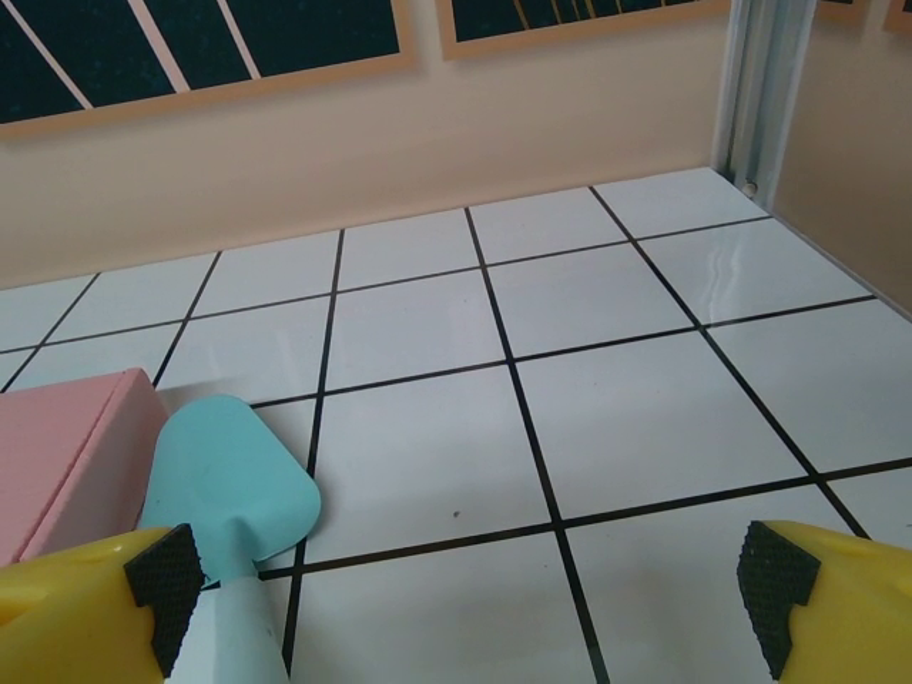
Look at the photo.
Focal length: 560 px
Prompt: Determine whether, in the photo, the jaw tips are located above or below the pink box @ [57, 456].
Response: Below

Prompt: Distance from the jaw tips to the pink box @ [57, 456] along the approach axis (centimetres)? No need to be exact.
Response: About 11 centimetres

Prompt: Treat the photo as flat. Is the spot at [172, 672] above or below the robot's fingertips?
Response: Below

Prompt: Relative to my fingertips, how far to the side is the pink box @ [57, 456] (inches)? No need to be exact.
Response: Left by 6 inches

